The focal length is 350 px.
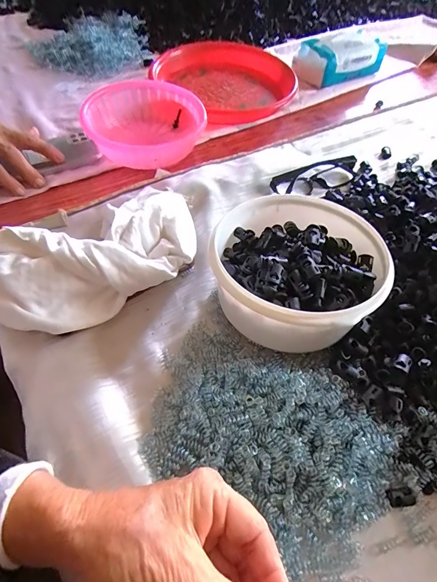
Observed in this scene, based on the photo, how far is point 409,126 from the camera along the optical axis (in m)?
0.592

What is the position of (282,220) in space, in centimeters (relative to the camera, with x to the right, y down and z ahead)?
(7.1, -7.8, 38.6)

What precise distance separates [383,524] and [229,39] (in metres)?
0.944

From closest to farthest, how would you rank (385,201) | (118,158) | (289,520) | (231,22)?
(289,520), (385,201), (118,158), (231,22)

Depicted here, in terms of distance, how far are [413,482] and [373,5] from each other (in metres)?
1.126

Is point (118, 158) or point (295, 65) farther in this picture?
point (295, 65)

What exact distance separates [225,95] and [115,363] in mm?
558

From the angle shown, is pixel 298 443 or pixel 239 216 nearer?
pixel 298 443

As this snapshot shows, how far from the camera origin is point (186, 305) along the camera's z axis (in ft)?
1.219

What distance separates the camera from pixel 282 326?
28.2 centimetres

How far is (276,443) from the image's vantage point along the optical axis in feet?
0.898

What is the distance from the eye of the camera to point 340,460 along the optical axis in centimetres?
26.3

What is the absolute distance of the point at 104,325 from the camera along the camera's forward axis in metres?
0.355

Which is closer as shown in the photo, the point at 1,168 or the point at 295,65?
the point at 1,168

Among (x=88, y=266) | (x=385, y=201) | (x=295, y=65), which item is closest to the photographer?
(x=88, y=266)

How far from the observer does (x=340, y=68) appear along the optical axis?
63.8 centimetres

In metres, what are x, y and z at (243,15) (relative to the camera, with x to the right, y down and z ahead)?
(0.057, -0.639, 0.805)

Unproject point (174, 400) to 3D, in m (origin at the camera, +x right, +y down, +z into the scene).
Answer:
(-0.038, 0.096, 0.305)

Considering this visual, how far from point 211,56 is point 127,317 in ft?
2.230

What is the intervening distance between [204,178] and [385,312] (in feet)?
0.934

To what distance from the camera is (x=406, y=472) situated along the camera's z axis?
276mm

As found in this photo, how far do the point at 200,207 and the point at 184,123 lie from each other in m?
0.204

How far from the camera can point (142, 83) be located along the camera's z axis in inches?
23.10
